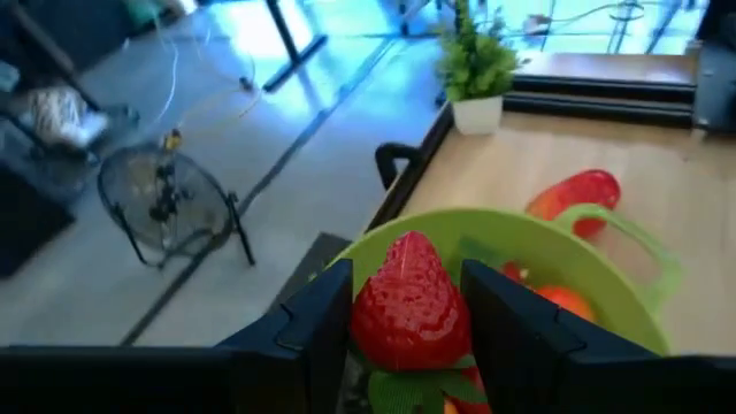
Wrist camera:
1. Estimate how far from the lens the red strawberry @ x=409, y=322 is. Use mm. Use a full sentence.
The distance from the camera to the red strawberry @ x=409, y=322 is 84 millimeters.
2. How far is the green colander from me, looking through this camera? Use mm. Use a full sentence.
The green colander has a depth from the camera of 173 millimeters.
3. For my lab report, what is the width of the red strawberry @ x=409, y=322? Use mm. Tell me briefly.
The red strawberry @ x=409, y=322 is roughly 27 millimeters across.
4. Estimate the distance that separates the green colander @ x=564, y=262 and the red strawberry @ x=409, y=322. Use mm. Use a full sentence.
The segment joining the green colander @ x=564, y=262 and the red strawberry @ x=409, y=322 has a length of 121 millimeters.
